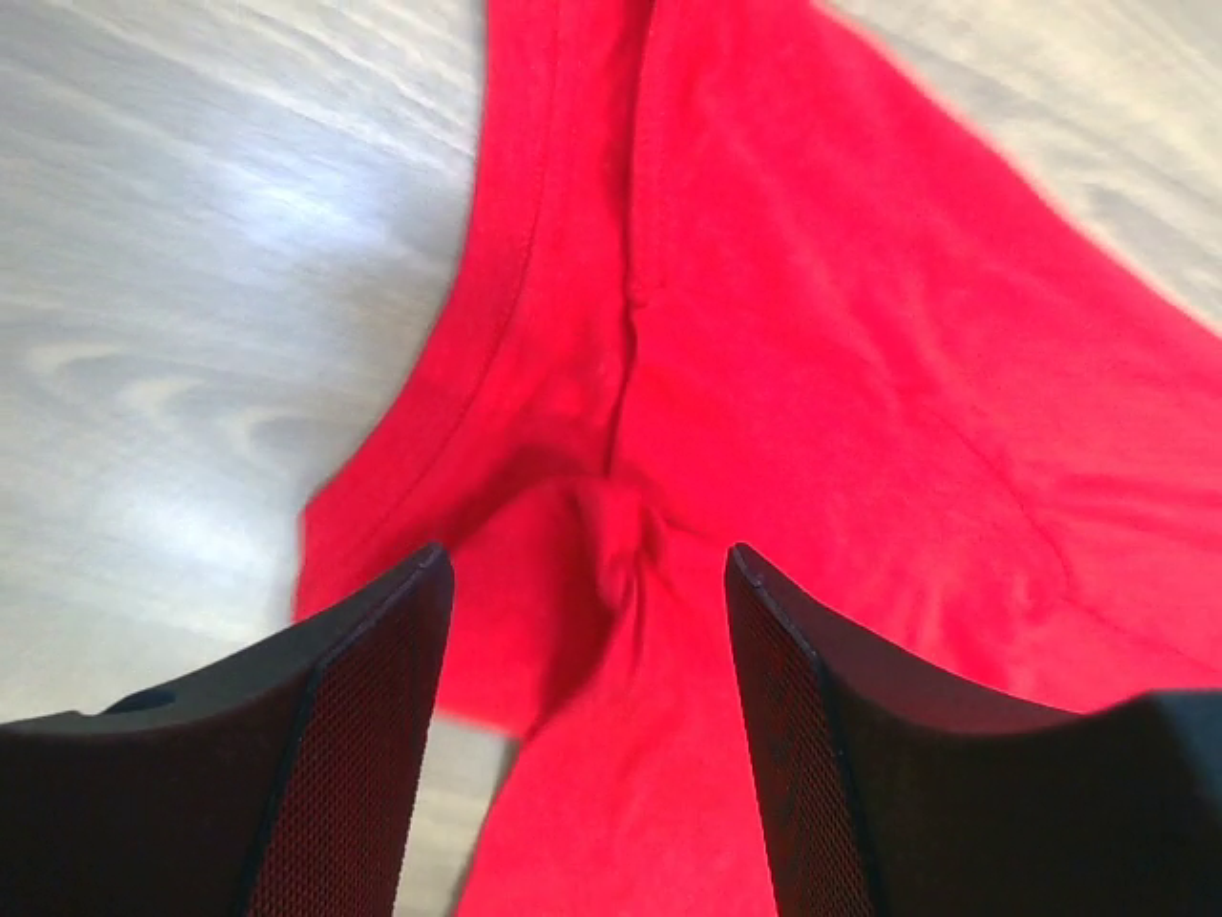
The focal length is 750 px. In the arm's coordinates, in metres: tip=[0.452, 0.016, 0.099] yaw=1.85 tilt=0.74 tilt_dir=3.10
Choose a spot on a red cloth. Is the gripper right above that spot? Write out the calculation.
Red cloth: at (760, 306)
Spot straight below the gripper: (525, 489)
Offset right in the picture ≈ 0.072 m
Offset up in the picture ≈ 0.052 m
Picture right, in the arm's axes = (cos(yaw), sin(yaw)) = (cos(1.85), sin(1.85)) = (-0.276, 0.961)
Picture up, in the arm's axes = (-sin(yaw), cos(yaw)) = (-0.961, -0.276)
Move = offset right × picture right + offset up × picture up = 0.072 × (-0.276, 0.961) + 0.052 × (-0.961, -0.276) = (-0.070, 0.055) m
Goal = tip + move = (0.452, 0.016) + (-0.070, 0.055) = (0.382, 0.071) m
Length of the move = √((-0.070)² + 0.055²) = 0.089 m
Lined up (within 0.02 m)? 0.089 ≥ 0.02, so no
